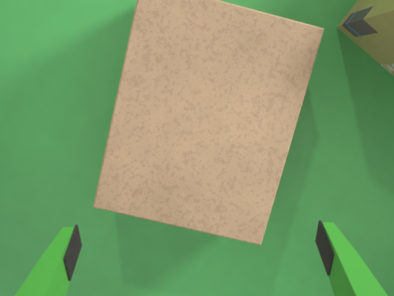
Q1. In this image, which is closer: the surface at x=207, y=214 or the surface at x=64, y=116? Use a full sentence.
A1. In the depth comparison of the surface at x=207, y=214 and the surface at x=64, y=116, the closer one is the surface at x=207, y=214.

Q2. Depth to the box at x=205, y=113, please. Report lengths in mm. No need to be exact. Use a full sentence.
A2. From where the picture was taken, the box at x=205, y=113 is about 199 mm away.

Q3. Estimate depth: the surface at x=33, y=25. Report lengths in mm. No need to be exact. Use a full sentence.
A3. Looking through the camera, the surface at x=33, y=25 is about 237 mm away.

Q4. Estimate the distance between the camera and the surface at x=121, y=191. Report lengths in mm. No need to be exact. Tell me briefly.
A4. The surface at x=121, y=191 sits 206 mm from the camera.

Q5. How far away does the surface at x=124, y=149 sit from the point where this was shot in mm? No need to be exact. Use a full sentence.
A5. The distance from the camera to the surface at x=124, y=149 is 202 mm.

Q6. Which is more close to camera, the surface at x=7, y=50 or the surface at x=99, y=203? Use a full sentence.
A6. In this photo, of the surface at x=7, y=50 and the surface at x=99, y=203, the one closer to the camera is the surface at x=99, y=203.

